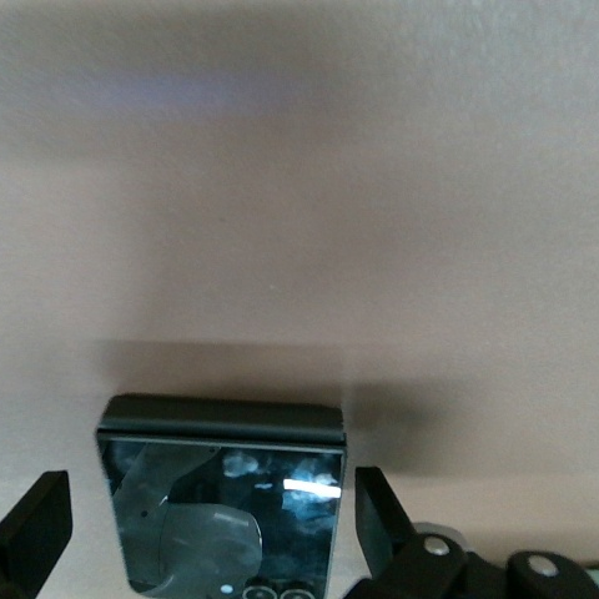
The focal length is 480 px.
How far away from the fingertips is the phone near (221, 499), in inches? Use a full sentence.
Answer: Right now, the phone near (221, 499) is 0.8 inches from the gripper tips.
